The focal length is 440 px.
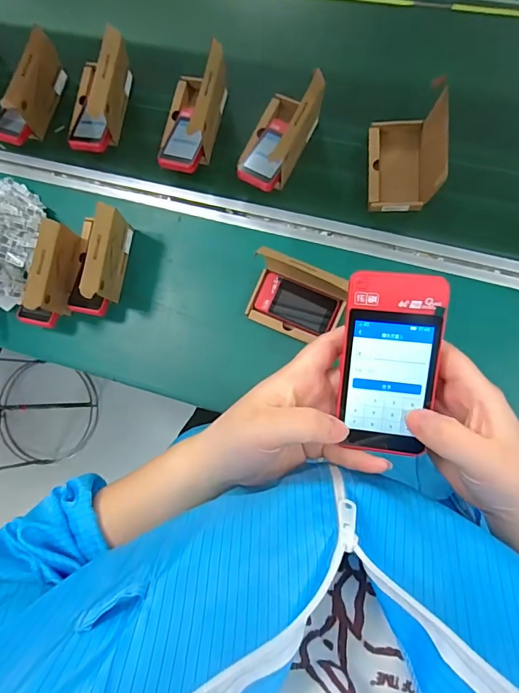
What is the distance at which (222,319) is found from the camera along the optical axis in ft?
2.351

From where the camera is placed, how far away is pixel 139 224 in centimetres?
75.2

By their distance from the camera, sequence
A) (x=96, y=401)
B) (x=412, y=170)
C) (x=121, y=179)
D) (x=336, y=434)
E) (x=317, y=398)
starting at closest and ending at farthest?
(x=336, y=434) < (x=317, y=398) < (x=412, y=170) < (x=121, y=179) < (x=96, y=401)

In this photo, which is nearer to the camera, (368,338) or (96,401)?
(368,338)

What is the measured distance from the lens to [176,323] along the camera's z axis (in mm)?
732

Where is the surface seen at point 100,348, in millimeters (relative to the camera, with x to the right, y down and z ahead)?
(-268, 3, 747)

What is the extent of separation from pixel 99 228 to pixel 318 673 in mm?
588

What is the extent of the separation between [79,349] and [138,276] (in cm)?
16.0

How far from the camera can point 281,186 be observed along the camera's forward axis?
2.334 feet

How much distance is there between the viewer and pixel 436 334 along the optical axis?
280 millimetres

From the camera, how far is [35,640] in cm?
23.0

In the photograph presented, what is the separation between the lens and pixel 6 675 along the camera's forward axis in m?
0.210

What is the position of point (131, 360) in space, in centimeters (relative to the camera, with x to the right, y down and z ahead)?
(-21.4, 2.4, 74.1)

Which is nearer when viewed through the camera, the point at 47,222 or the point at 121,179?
the point at 47,222

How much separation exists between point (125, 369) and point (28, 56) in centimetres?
51.1

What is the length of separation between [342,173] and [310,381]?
1.731ft

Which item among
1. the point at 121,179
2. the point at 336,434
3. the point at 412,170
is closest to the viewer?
the point at 336,434

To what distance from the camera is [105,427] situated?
1543 millimetres

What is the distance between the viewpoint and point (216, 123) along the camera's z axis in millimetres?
743

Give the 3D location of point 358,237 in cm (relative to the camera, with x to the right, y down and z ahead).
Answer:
(15.8, -17.3, 70.3)

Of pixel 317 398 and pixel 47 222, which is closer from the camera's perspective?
pixel 317 398

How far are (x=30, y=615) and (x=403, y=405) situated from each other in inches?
10.01

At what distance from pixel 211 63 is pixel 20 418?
4.491 ft
